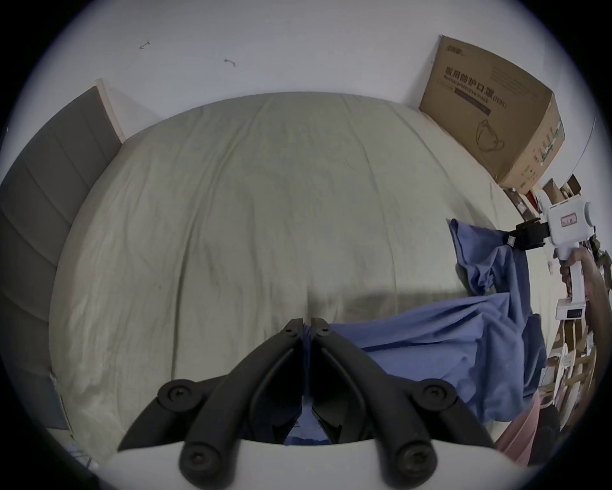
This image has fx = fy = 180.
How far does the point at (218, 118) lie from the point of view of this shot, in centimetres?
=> 42.2 centimetres
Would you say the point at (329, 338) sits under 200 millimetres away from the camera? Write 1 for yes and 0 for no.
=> 1
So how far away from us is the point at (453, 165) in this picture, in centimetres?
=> 36.9 centimetres
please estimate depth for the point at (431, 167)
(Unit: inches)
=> 13.4 inches
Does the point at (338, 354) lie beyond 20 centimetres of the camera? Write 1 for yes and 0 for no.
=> 0
